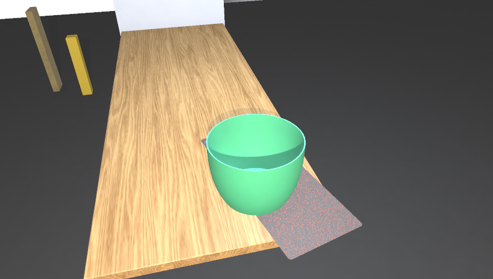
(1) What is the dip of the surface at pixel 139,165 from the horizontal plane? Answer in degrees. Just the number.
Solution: 0
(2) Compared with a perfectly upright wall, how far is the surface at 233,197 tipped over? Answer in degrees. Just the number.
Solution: 11
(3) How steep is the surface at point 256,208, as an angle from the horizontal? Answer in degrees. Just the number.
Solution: 73
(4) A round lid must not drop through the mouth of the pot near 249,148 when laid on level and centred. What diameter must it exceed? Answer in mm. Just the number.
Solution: 242
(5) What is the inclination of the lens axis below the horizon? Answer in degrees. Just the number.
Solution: 35
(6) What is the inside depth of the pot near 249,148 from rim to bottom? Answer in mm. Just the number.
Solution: 169
